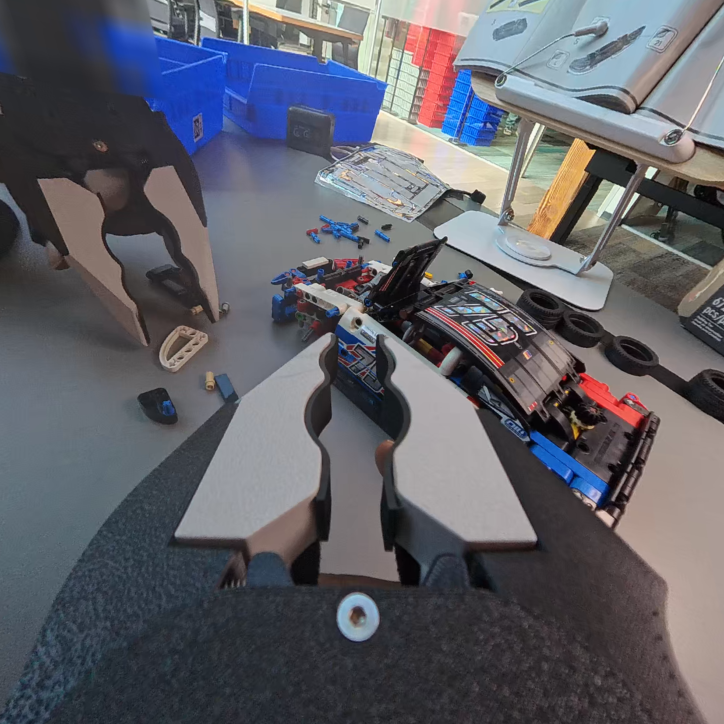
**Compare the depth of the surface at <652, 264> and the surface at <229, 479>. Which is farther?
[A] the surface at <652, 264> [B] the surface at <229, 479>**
A

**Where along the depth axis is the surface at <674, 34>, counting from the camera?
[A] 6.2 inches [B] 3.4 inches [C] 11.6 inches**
C

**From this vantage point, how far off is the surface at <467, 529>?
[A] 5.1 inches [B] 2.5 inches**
B

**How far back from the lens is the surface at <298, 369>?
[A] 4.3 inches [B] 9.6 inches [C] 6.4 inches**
A

